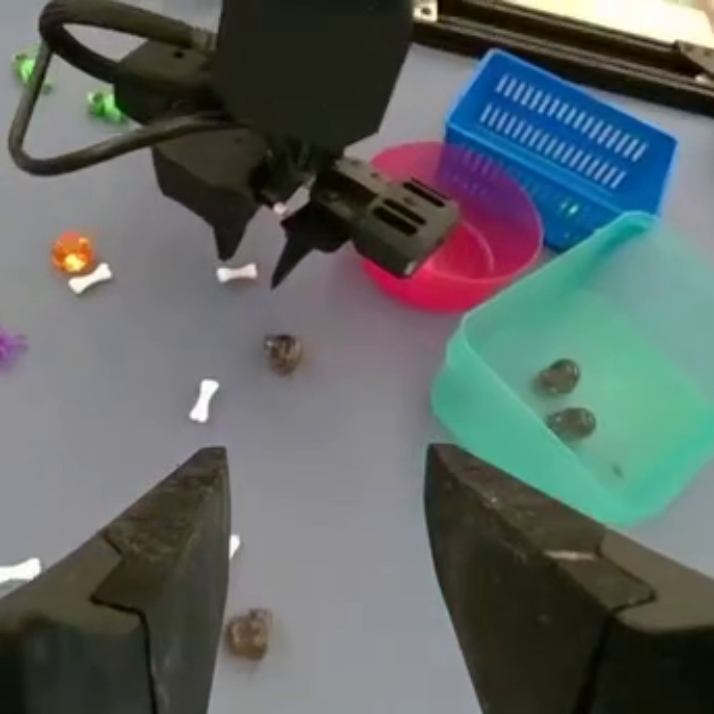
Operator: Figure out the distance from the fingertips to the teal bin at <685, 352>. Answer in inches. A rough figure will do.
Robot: I'd put it at 16 inches.
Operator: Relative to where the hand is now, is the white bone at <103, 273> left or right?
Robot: Left, judging by the image.
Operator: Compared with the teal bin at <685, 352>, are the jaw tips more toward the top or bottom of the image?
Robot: The jaw tips are closer to the bottom edge than the teal bin at <685, 352>.
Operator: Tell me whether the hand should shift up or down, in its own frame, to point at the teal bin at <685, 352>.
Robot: Go down.
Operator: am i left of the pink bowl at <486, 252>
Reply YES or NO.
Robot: YES
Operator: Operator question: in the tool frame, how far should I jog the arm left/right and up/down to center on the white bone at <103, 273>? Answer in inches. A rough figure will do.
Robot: It's 4 inches left and 1 inch down.
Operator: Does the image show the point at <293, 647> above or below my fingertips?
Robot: The point at <293, 647> appears below the fingertips in the image.
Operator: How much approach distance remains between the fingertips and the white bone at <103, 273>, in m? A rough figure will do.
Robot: 0.29 meters along the approach axis.
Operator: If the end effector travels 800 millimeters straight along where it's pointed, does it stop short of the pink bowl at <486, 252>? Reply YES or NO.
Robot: NO
